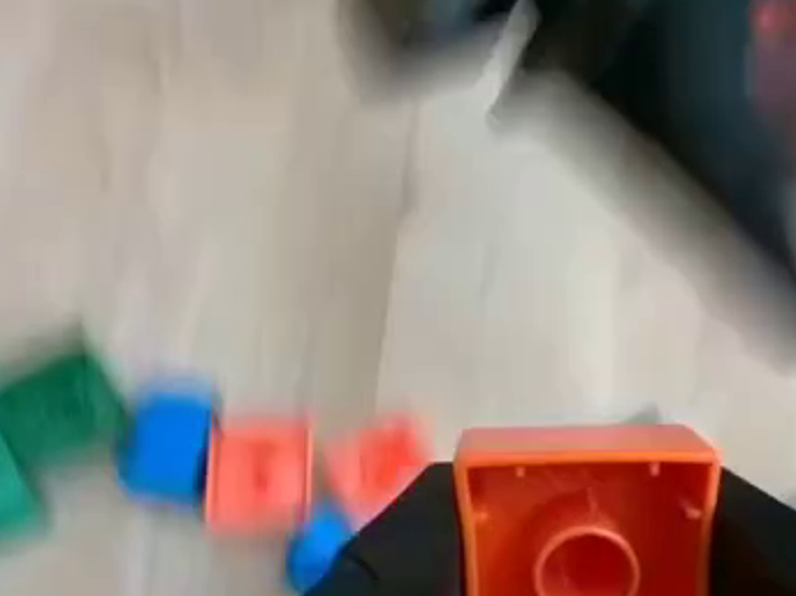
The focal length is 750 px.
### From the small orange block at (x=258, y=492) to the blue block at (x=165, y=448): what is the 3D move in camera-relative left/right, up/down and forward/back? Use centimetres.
2.3 centimetres to the left, then 1.6 centimetres up, then 1.5 centimetres back

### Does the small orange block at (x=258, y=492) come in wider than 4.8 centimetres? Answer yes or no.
no

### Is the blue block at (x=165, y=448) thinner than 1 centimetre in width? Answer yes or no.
no

